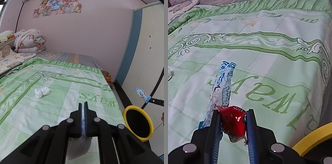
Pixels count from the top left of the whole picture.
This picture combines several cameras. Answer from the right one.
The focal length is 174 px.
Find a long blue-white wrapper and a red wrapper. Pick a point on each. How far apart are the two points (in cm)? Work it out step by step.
Long blue-white wrapper: pixel (221, 85), depth ≈ 15.5 cm
Red wrapper: pixel (234, 124), depth ≈ 12.1 cm
Offset across the image ≈ 2.8 cm
Depth offset = 15.5 - 12.1 = 3.4 cm
Straight-line distance = √(offset across the image² + depth offset²) = √(2.8² + 3.4²) = 4.4 cm
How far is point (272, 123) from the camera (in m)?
0.299
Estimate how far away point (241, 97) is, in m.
0.366
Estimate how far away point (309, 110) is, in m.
0.313
